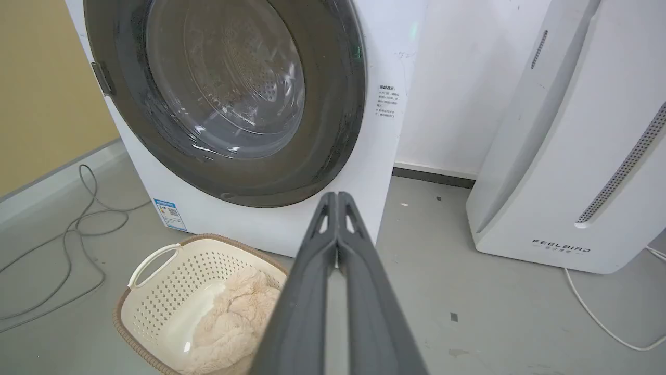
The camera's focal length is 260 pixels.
Q1. Distance of the door near (x=333, y=104) from the lens in cm? Leave out the unit.
A1. 36.3

Q2. Distance of pixel (x=97, y=282) from the lens in cm? Leave out the unit.
A2. 64.3

Q3. Distance of pixel (x=103, y=292) from the lens in cm? Leave out the unit.
A3. 62.1

Q4. Distance of pixel (x=495, y=77) from the lens in cm? Leave out the unit.
A4. 76.3

Q5. Distance of pixel (x=196, y=287) from the lens in cm? Leave out the unit.
A5. 61.2

